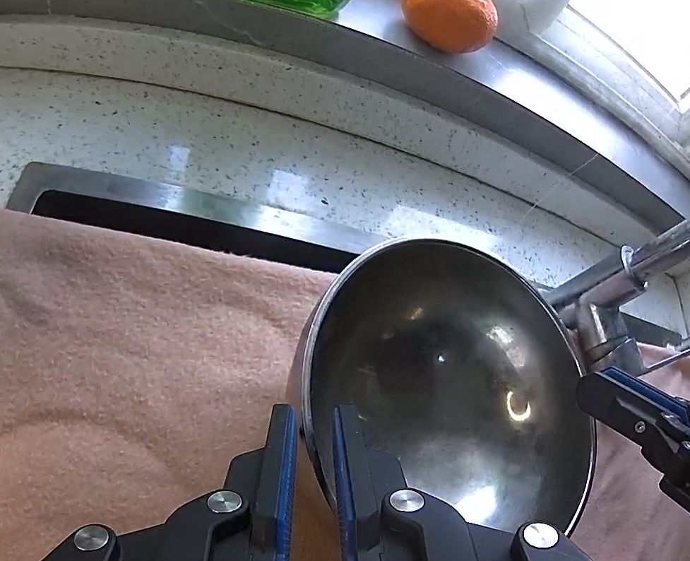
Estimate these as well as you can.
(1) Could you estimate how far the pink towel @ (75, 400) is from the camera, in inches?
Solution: 6 in
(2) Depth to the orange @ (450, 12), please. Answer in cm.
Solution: 26 cm
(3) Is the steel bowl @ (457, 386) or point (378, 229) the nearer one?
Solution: the steel bowl @ (457, 386)
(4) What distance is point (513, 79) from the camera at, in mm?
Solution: 337 mm
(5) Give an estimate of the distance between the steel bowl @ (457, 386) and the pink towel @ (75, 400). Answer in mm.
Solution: 166 mm
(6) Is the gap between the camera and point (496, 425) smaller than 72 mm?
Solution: nope
